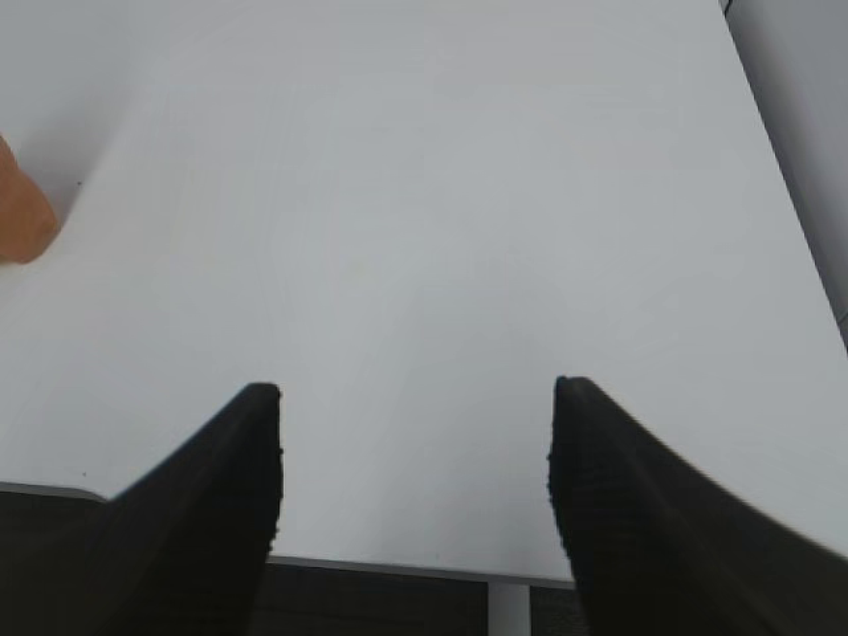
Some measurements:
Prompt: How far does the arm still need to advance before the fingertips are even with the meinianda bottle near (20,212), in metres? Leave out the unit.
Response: 0.296

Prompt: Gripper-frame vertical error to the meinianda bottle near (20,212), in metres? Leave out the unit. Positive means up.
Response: -0.049

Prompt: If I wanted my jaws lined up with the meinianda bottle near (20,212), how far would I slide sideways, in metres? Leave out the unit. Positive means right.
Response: -0.242

